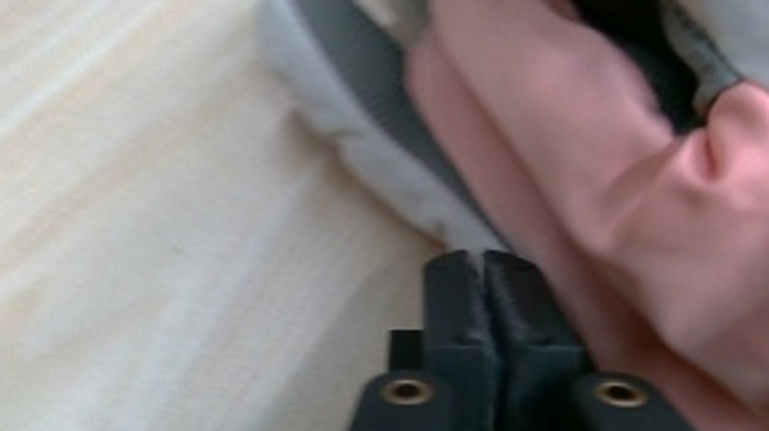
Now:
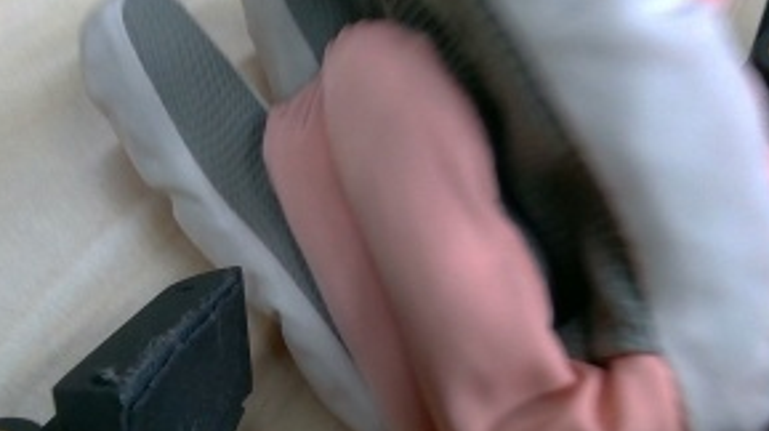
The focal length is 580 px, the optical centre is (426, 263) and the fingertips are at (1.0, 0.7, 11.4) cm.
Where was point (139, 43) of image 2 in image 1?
[308, 12]
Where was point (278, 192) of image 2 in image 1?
[425, 118]
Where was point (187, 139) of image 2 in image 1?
[351, 84]
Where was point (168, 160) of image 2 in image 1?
[338, 106]
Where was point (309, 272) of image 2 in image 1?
[460, 177]
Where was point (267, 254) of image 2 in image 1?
[424, 170]
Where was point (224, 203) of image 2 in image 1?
[386, 134]
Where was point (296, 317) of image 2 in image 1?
[455, 222]
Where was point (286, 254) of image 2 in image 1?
[439, 166]
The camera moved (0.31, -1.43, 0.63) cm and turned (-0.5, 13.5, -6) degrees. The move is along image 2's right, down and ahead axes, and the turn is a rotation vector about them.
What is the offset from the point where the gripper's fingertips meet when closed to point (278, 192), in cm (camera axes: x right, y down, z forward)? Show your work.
In image 1: (425, 118)
Lens distortion: small
Without the rotation = (425, 118) rotated by (0.5, -13.5, 6) degrees = (302, 102)
Shift in y = 102 - 192 = -90 px
Pixels from centre = 102 - 263 = -161 px
Depth = (focal length × move down - pixels from centre × move ahead) / shift = (580 × (-1.43) - (-161) × 0.63) / (-90) = (-829.4 - (-101.43)) / (-90) = -727.97 / (-90) = 8.1 cm
Right of the camera = (x - centre x) × depth / focal length = (278 - 426) × 8.1 / 580 = -2.1 cm
Down from the camera = (y - centre y) × depth / focal length = (192 - 263) × 8.1 / 580 = -1.0 cm
Offset = (right, down, depth) - fingertips = (-2.1, -1.0, 8.1) - (1.0, 0.7, 11.4) = (-3.1, -1.7, -3.3) cm
Between the fingers? no
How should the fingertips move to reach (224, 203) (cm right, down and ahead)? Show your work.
In image 1: (386, 134)
Lens distortion: small
Without the rotation = (386, 134) rotated by (0.5, -13.5, 6) degrees = (259, 112)
Shift in y = 112 - 203 = -91 px
Pixels from centre = 112 - 263 = -151 px
Depth = (focal length × move down - pixels from centre × move ahead) / shift = (580 × (-1.43) - (-151) × 0.63) / (-91) = (-829.4 - (-95.13)) / (-91) = -734.27 / (-91) = 8.1 cm
Right of the camera = (x - centre x) × depth / focal length = (224 - 426) × 8.1 / 580 = -2.8 cm
Down from the camera = (y - centre y) × depth / focal length = (203 - 263) × 8.1 / 580 = -0.8 cm
Offset = (right, down, depth) - fingertips = (-2.8, -0.8, 8.1) - (1.0, 0.7, 11.4) = (-3.8, -1.5, -3.3) cm
Between the fingers? no
